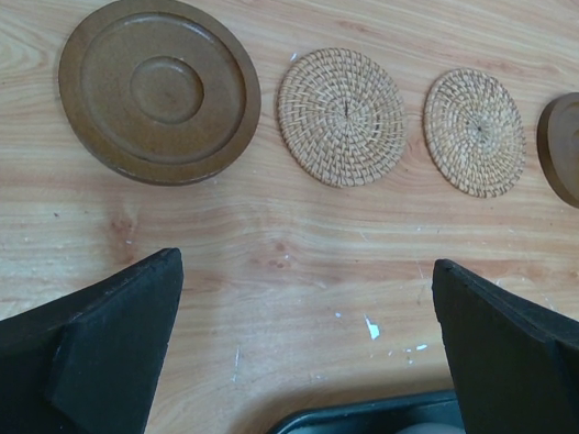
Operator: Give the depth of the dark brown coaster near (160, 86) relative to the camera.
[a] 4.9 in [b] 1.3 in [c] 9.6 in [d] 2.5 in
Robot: c
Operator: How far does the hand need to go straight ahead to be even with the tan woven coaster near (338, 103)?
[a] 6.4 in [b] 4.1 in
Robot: a
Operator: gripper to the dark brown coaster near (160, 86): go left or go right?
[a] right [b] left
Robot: b
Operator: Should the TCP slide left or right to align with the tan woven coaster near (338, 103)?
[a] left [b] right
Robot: b
